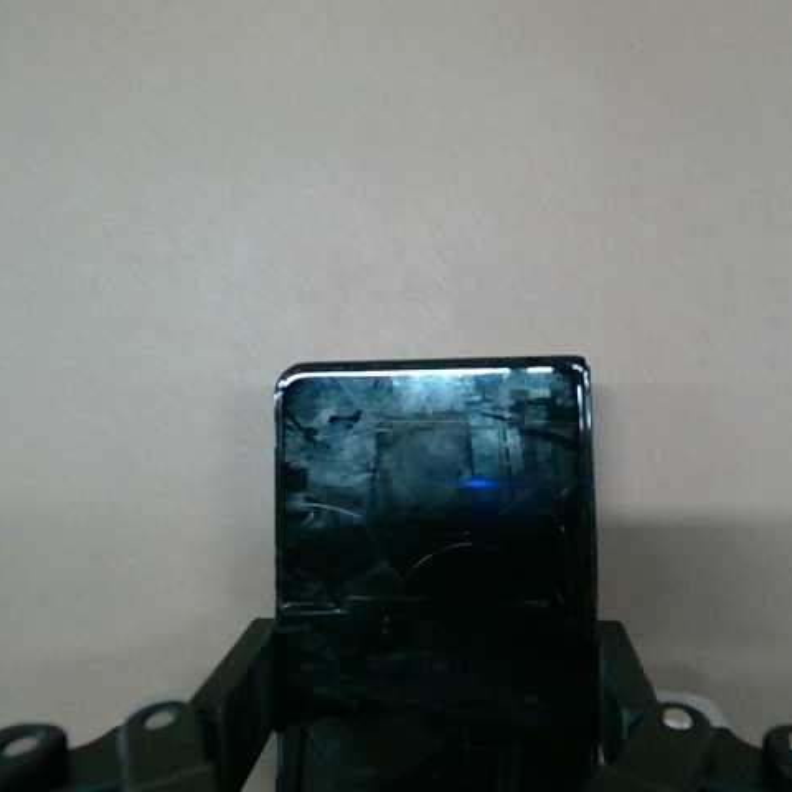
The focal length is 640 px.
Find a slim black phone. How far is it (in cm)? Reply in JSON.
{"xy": [436, 527], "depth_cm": 13.6}
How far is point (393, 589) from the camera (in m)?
0.14
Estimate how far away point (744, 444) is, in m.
0.17
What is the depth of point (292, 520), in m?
0.14
